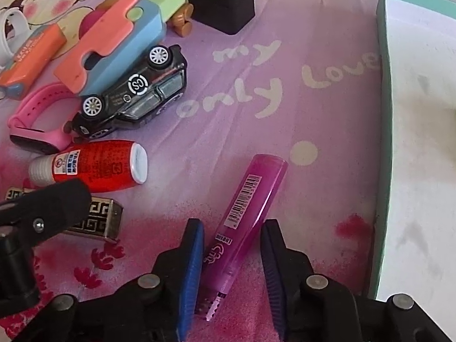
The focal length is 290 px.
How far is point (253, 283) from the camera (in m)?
0.118
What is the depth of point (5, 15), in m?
0.182
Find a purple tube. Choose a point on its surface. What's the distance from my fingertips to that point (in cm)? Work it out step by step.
Where the fingertips would meet: at (231, 231), depth: about 12.9 cm
Purple tube: at (247, 201), depth: about 12.1 cm
Forward = object depth - fingertip depth = 12.1 - 12.9 = -0.8 cm
Right of the fingertips: about 0.7 cm
Down from the fingertips: about -1.6 cm
Straight-line distance = sqrt(forward^2 + right^2 + down^2) = sqrt((-0.8)^2 + 0.7^2 + (-1.6)^2) = 1.9 cm
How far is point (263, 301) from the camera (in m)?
0.114
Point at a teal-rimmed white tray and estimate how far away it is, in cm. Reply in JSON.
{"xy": [388, 104], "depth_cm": 11.9}
